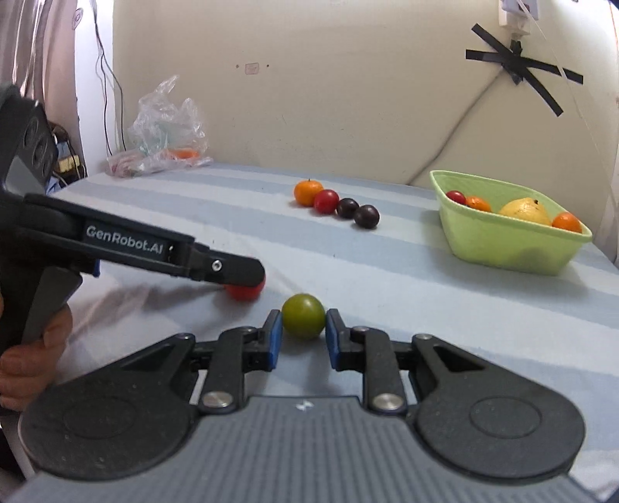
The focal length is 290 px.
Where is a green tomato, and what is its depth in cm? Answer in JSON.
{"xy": [303, 316], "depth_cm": 13.8}
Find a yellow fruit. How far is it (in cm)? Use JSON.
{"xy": [524, 211], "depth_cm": 20.7}
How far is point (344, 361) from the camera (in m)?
0.095
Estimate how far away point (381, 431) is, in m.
0.047
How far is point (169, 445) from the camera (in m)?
0.040
